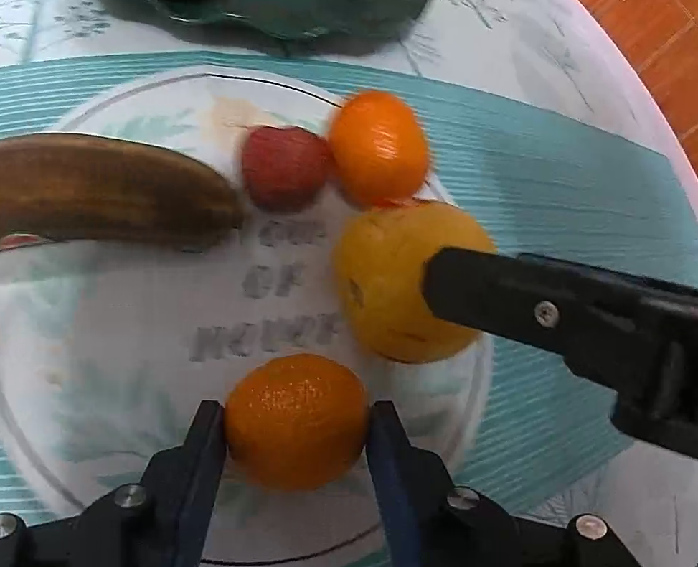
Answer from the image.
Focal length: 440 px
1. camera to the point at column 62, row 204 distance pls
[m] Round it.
~0.10 meters
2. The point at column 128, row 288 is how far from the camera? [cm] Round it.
~13 centimeters
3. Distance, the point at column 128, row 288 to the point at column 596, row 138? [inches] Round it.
~14 inches
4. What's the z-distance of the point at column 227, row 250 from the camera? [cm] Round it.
~15 centimeters
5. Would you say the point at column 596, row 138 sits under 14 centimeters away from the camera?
no
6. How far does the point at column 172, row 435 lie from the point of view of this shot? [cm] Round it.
~12 centimeters
